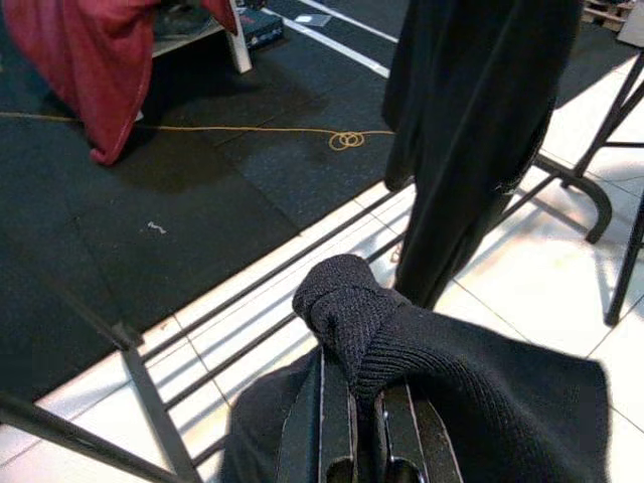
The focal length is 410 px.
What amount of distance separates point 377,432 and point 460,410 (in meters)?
0.020

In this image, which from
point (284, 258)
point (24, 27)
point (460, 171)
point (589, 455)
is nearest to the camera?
point (589, 455)

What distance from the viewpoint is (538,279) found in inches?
37.32

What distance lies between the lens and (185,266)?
1017mm

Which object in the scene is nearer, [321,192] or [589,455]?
[589,455]

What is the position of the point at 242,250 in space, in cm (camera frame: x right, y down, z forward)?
(-21.0, 1.3, 103.9)

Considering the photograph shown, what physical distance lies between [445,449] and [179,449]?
2.382 ft

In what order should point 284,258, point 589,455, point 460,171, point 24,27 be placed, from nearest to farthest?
point 589,455 < point 460,171 < point 284,258 < point 24,27

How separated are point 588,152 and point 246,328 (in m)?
0.885

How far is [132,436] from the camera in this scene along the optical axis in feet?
2.640

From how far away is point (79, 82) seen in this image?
1.155 metres

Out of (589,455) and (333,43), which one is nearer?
(589,455)

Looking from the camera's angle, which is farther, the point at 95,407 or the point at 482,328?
the point at 95,407

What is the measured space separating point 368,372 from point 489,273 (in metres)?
0.976

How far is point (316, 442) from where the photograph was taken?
6.8 cm

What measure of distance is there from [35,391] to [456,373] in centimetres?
103.9

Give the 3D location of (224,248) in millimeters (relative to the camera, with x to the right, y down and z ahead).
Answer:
(-256, 8, 1046)

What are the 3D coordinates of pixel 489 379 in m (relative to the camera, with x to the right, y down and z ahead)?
(0.032, 0.026, 0.079)

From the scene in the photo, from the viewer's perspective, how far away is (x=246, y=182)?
3.873 ft

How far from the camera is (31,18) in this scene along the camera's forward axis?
4.226ft

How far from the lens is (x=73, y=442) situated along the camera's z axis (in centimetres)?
37.7

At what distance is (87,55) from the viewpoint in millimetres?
1106

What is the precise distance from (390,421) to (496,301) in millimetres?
943
